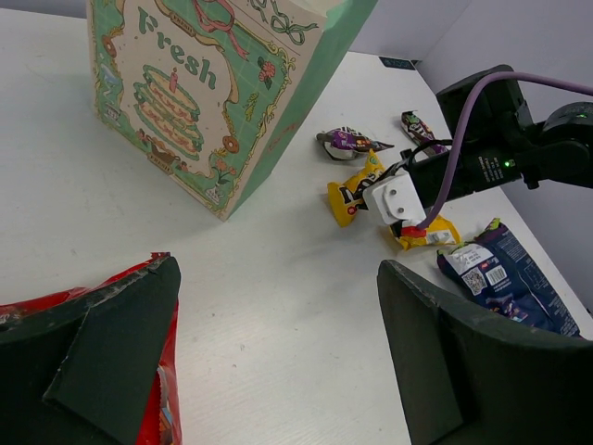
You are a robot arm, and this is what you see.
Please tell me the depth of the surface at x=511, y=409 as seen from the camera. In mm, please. About 61 mm.
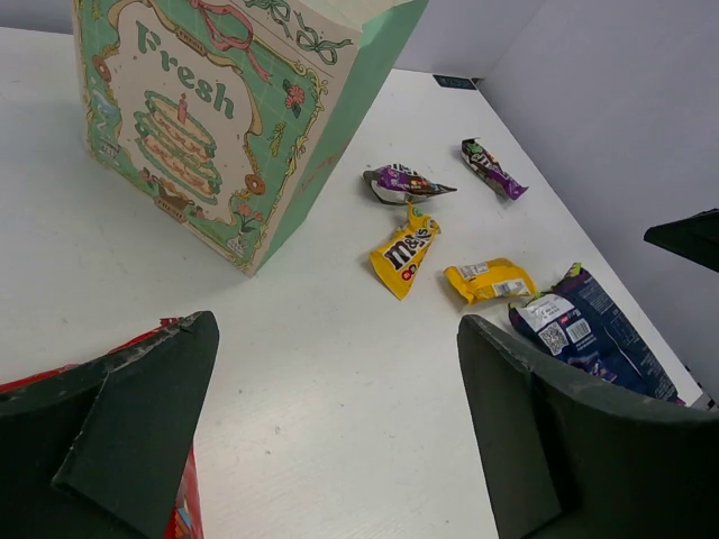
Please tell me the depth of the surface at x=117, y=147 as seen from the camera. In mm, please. About 401 mm.
